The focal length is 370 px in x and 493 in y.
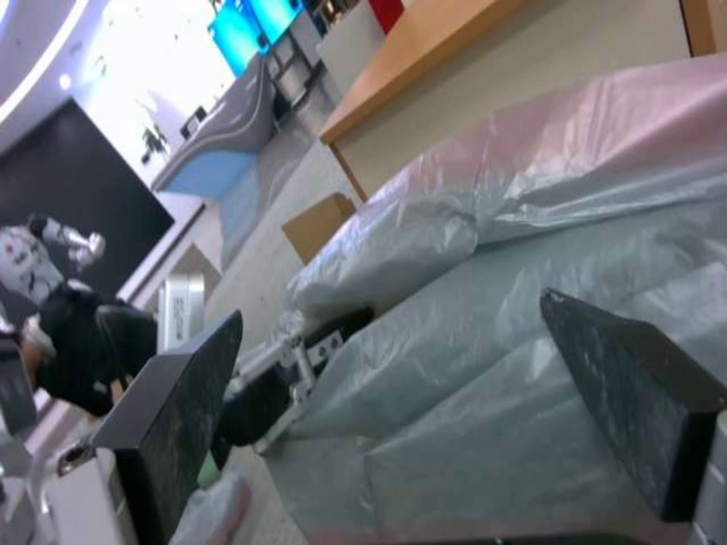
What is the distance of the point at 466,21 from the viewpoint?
343 millimetres

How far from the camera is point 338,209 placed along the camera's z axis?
1.165 meters

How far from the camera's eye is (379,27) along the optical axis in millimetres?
1072

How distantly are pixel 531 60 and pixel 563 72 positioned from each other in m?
0.030

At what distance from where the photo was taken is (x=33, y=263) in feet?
7.382

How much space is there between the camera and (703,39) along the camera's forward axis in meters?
0.291

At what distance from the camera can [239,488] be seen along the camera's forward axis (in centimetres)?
91.2

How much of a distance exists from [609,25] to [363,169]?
318 mm

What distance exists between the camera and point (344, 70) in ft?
3.865

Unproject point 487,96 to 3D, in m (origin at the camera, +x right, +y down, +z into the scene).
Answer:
(0.134, -0.144, 0.398)

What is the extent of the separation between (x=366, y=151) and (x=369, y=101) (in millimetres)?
79

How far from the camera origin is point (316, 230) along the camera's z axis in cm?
127.0

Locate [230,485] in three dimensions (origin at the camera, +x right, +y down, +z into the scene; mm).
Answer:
(-327, 391, 901)

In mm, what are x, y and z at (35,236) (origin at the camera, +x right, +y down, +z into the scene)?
(-2110, -179, 2344)

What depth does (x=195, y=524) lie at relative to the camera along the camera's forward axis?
0.845 m
